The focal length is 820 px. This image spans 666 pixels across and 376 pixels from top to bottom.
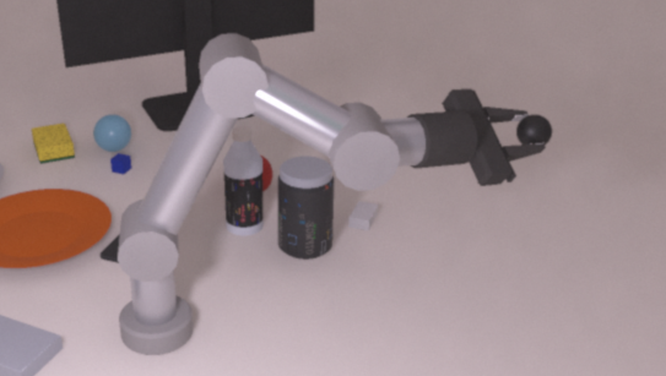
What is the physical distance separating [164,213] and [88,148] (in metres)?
0.659

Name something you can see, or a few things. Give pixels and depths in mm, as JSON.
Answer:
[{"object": "block", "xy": [363, 216], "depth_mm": 1341}, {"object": "plate", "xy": [34, 228], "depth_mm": 1305}]

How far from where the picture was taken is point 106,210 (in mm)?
1335

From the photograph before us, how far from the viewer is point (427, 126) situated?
94.7 centimetres

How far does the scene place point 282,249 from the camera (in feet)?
4.149

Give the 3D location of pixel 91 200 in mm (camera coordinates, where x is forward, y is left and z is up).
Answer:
(1364, 407, -21)

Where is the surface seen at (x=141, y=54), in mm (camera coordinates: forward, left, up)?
(1624, 384, 268)

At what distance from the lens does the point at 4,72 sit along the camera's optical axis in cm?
190.6

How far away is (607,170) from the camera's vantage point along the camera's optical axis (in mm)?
1541

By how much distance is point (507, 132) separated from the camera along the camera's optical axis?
1.673m

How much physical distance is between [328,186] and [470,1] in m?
1.424

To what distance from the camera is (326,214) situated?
1232 mm

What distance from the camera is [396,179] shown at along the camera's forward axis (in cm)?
149.2

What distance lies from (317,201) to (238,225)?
16.5cm

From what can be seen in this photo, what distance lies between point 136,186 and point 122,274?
27.0 cm
